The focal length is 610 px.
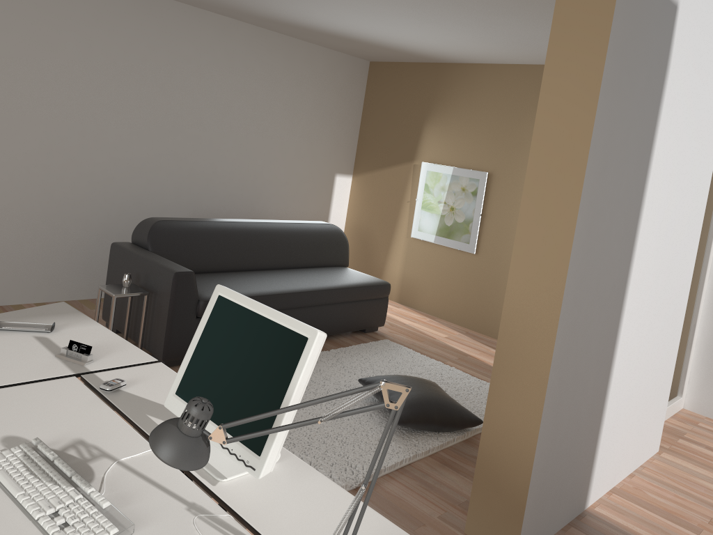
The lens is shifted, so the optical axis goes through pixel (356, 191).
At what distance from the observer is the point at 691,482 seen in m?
3.52

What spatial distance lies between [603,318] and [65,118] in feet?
13.6

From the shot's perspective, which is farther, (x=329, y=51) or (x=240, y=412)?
(x=329, y=51)

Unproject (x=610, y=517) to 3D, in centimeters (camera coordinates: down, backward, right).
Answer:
(160, -301, 125)

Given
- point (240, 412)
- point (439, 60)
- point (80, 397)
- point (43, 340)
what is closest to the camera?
point (240, 412)

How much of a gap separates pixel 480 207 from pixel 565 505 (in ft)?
11.3

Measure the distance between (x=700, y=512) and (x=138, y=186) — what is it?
4.61 meters

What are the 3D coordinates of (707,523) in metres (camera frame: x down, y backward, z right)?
(1.67, -3.09, 1.77)

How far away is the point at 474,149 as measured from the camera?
6139 millimetres

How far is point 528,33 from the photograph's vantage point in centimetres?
451

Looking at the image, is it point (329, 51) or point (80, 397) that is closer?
point (80, 397)

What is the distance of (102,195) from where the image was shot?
513cm

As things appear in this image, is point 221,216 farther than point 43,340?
Yes

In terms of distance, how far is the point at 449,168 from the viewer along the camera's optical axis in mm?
6287

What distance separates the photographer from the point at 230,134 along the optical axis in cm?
594

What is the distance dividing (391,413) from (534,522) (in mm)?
1824

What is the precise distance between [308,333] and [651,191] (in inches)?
84.7

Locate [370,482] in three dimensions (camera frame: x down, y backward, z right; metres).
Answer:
(1.42, -2.99, 0.07)

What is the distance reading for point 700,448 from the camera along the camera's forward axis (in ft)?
13.2

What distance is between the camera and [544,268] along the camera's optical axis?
98.9 inches

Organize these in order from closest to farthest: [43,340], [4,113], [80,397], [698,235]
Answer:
1. [80,397]
2. [43,340]
3. [698,235]
4. [4,113]

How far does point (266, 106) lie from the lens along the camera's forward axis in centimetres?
620

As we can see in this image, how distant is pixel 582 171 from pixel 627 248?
0.69 m
